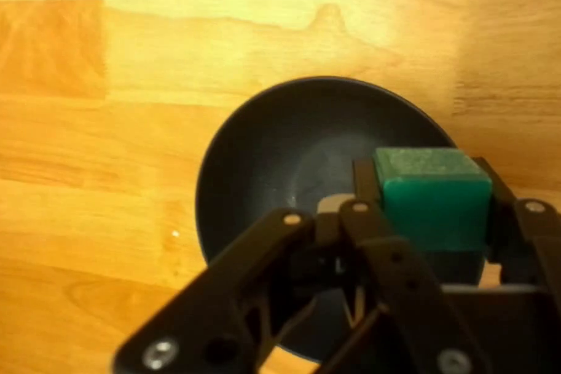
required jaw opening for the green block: 3.4 cm.
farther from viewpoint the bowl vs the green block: The bowl.
